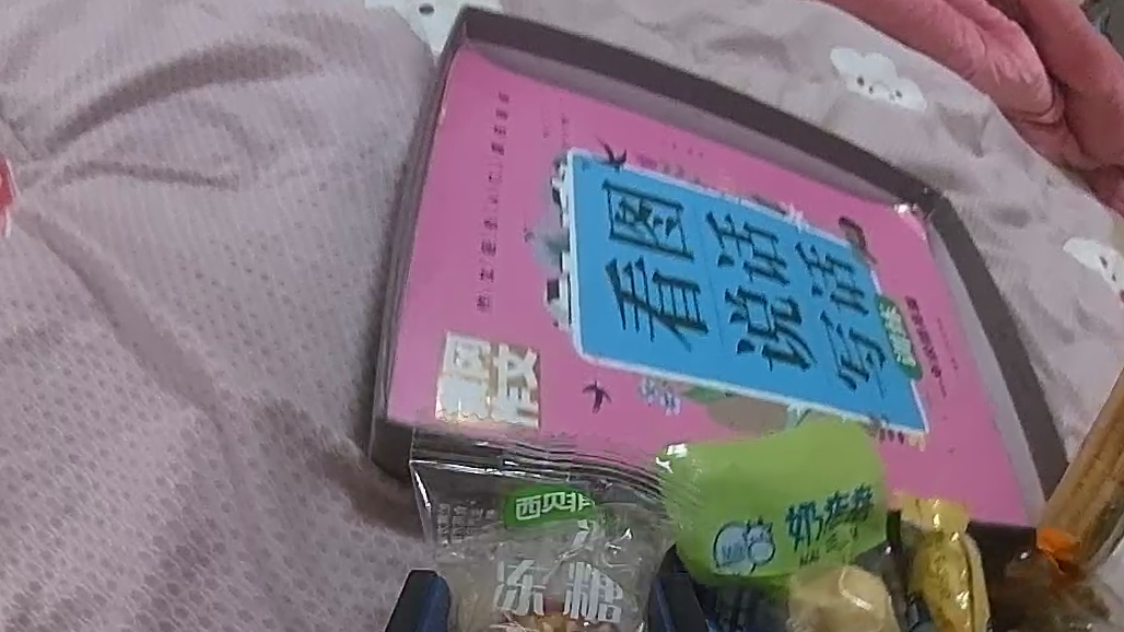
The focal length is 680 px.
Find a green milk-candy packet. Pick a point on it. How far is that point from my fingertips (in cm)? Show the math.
Where the fingertips would meet: pixel (553, 593), depth: about 13.1 cm
Green milk-candy packet: pixel (760, 510), depth: about 16.6 cm
Forward = object depth - fingertip depth = 16.6 - 13.1 = 3.5 cm
Right of the fingertips: about 5.3 cm
Down from the fingertips: about -1.1 cm
Total distance = sqrt(forward^2 + right^2 + down^2) = sqrt(3.5^2 + 5.3^2 + (-1.1)^2) = 6.4 cm
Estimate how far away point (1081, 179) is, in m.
0.94
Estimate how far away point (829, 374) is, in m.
0.26
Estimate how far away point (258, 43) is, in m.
0.23
